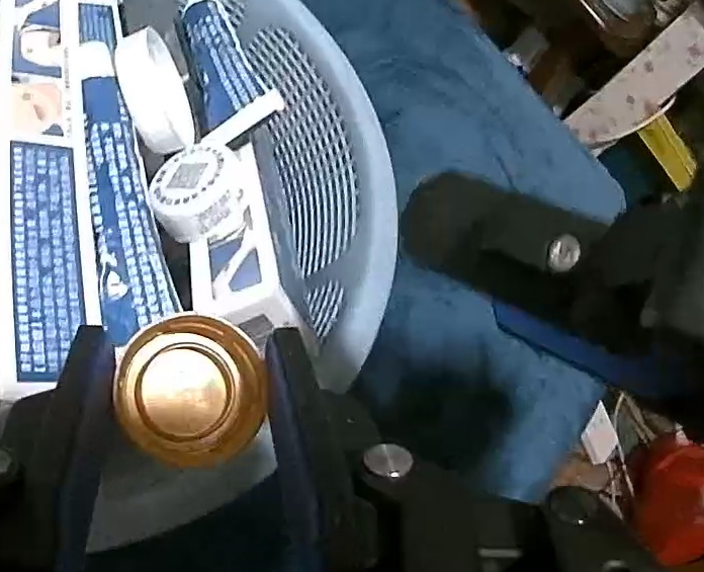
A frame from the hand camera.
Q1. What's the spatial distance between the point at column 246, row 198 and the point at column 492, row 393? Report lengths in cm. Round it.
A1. 20 cm

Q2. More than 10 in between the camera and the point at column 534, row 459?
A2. yes

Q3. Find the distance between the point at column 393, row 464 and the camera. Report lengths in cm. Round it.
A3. 9 cm

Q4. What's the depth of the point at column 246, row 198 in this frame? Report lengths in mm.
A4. 186 mm

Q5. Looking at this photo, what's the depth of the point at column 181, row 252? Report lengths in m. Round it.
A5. 0.18 m

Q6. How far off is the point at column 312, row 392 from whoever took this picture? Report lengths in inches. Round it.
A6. 4 in

